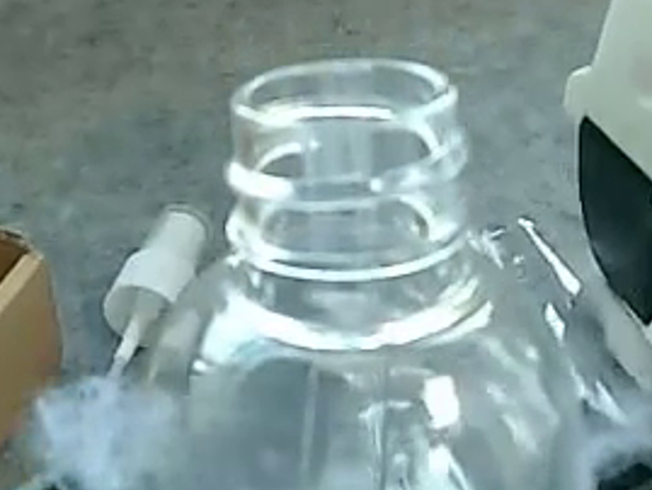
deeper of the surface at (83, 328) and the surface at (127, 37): The surface at (127, 37)
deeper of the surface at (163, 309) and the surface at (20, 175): The surface at (20, 175)
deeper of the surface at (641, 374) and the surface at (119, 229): The surface at (119, 229)
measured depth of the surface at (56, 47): 0.408 m
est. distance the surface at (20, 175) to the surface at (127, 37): 0.087 m
